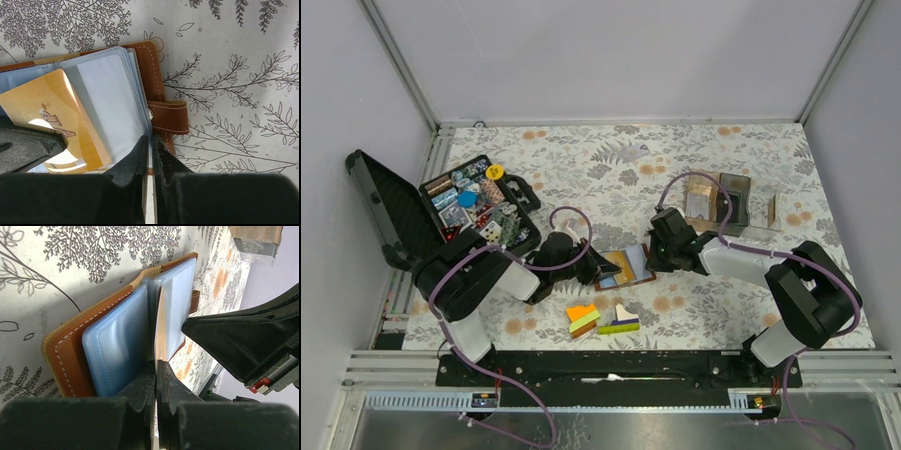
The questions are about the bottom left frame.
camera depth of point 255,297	0.63 m
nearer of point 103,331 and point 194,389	Point 103,331
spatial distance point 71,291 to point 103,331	0.02 m
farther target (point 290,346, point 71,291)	Point 290,346
